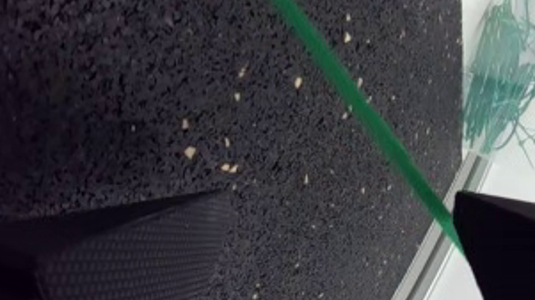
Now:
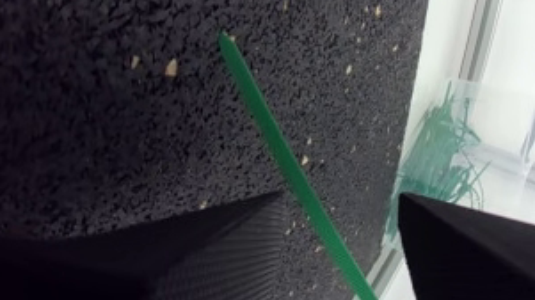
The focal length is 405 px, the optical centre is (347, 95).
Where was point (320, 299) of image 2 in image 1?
[400, 203]
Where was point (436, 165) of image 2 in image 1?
[503, 62]
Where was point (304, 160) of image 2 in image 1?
[347, 38]
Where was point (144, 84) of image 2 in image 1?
out of view
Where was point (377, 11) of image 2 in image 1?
out of view
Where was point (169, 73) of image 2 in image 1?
out of view
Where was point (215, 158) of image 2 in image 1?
[246, 24]
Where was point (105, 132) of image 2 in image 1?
out of view
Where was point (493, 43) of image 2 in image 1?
out of view
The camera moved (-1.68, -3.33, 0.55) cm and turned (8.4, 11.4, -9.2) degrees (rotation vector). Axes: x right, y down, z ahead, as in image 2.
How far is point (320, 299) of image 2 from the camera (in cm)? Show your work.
In image 1: (400, 203)
Lens distortion: too large to triangulate
Estimated depth ~ 32.1 cm
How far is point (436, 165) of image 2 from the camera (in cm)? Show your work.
In image 1: (503, 62)
Lens distortion: too large to triangulate
Estimated depth ~ 44.2 cm
